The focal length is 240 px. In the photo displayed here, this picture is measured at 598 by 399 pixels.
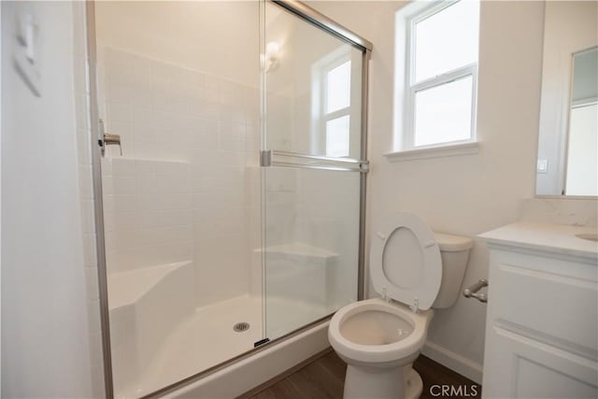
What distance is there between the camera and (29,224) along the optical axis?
1.55 ft

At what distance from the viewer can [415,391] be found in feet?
3.75

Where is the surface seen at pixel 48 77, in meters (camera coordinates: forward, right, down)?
(0.48, -0.50, -0.25)

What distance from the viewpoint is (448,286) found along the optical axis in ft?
3.81

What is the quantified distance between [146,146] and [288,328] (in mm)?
1472

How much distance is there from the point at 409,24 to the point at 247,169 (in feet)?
5.01

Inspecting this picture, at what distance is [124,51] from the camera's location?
1480 millimetres

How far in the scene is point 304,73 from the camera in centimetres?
153

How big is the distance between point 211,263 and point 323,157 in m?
1.19

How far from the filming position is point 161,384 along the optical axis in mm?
1073

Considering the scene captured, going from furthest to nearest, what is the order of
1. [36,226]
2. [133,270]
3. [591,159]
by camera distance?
[133,270] > [591,159] > [36,226]

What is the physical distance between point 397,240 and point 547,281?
0.63 m

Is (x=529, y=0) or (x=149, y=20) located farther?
(x=149, y=20)

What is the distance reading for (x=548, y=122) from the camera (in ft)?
3.28

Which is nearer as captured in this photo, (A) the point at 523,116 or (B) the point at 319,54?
(A) the point at 523,116

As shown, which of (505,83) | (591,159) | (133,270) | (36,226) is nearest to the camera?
(36,226)

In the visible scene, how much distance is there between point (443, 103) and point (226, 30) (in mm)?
1699

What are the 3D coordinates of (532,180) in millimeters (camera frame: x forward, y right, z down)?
(1044, 1022, -82)

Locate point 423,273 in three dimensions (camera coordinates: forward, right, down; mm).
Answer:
(1120, 587, 347)

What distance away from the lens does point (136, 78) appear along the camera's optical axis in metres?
1.52

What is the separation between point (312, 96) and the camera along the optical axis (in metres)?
1.59

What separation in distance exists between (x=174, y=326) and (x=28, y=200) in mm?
1394
